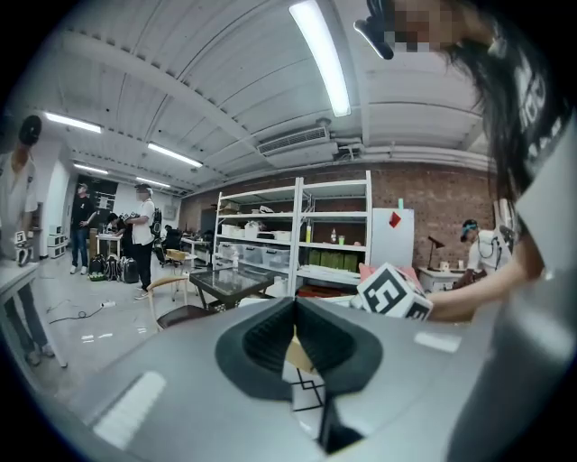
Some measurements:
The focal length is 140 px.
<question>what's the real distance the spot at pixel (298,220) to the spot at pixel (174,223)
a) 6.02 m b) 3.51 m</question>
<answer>a</answer>
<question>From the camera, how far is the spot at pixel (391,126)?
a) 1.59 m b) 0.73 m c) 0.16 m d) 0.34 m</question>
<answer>a</answer>
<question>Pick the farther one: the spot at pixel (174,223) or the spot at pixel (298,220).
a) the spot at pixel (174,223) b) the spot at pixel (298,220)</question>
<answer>a</answer>
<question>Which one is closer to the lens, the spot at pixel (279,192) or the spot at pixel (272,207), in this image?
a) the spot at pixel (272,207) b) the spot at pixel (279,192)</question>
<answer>b</answer>
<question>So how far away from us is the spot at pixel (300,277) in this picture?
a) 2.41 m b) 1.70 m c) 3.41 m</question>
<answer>a</answer>
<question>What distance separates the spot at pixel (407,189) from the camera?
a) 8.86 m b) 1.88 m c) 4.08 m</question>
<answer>b</answer>
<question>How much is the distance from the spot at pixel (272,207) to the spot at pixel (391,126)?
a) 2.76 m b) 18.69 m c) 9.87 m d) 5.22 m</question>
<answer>a</answer>
